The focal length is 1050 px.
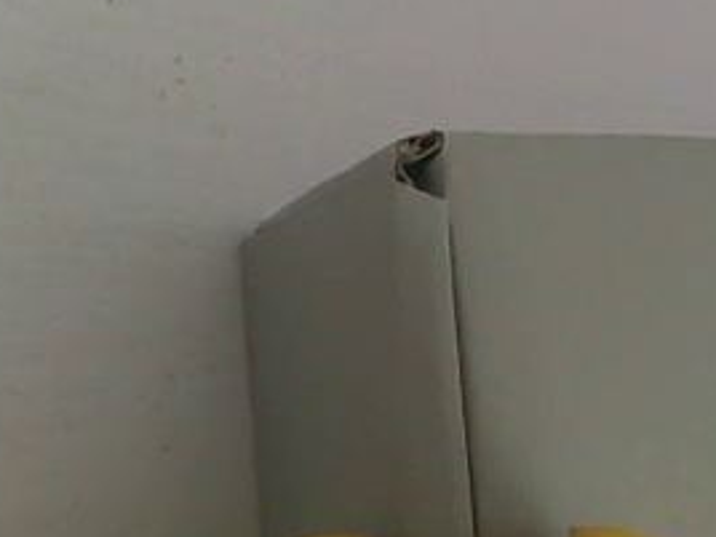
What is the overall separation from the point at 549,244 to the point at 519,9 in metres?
0.102

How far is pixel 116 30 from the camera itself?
11.7 cm

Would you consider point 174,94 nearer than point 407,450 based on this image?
No

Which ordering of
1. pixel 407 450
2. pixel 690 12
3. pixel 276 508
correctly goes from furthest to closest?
pixel 690 12
pixel 276 508
pixel 407 450

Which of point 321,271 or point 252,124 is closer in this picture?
point 321,271

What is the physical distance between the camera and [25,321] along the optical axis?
105 mm

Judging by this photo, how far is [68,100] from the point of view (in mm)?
111

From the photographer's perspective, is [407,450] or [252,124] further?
[252,124]

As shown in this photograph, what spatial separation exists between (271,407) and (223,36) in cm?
4.6

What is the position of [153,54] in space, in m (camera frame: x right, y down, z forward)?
(-0.023, -0.025, 0.120)

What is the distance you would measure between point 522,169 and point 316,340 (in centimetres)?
2.8

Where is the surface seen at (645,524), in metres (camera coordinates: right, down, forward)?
(0.027, 0.024, 0.097)

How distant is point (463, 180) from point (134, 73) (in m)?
0.044

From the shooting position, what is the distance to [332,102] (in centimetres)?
14.4

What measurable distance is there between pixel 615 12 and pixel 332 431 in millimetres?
149

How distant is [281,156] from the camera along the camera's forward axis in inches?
5.31

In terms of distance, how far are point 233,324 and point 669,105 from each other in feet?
0.489

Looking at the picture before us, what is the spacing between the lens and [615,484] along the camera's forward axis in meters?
0.096

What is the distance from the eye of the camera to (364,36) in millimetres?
151

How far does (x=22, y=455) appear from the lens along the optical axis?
10.3 cm

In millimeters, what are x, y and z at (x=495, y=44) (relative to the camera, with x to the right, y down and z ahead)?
(24, -39, 179)

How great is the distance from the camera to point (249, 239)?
12.5 centimetres

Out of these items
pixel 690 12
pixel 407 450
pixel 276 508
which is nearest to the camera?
pixel 407 450
